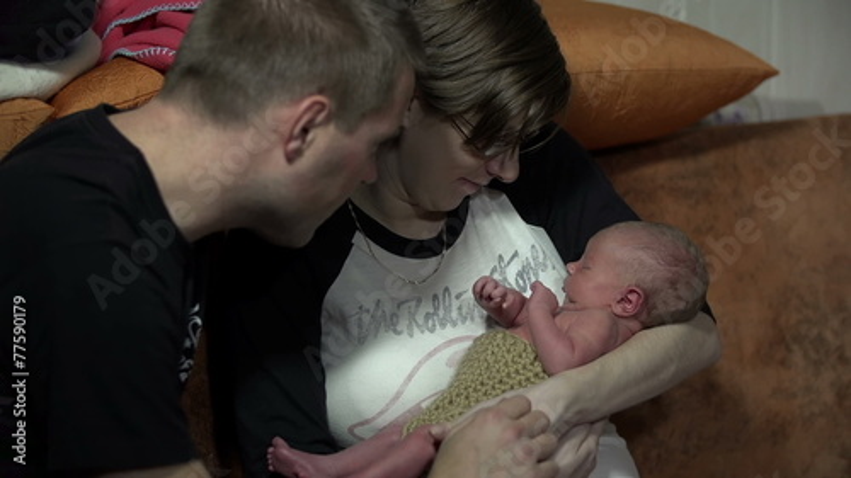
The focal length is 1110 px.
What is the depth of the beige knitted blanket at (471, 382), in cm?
156.1
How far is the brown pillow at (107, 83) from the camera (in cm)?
157.9
